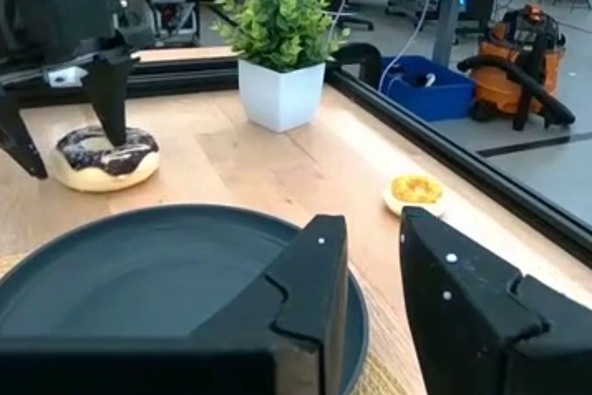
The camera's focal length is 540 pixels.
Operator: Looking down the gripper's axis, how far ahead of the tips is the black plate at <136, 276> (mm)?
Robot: It's 173 mm.
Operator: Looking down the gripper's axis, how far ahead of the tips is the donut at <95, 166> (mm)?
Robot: It's 281 mm.
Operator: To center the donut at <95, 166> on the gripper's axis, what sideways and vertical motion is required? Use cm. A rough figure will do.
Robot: Go 18 cm left and 11 cm down.
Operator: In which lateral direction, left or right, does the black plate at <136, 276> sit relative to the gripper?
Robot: Should be left.
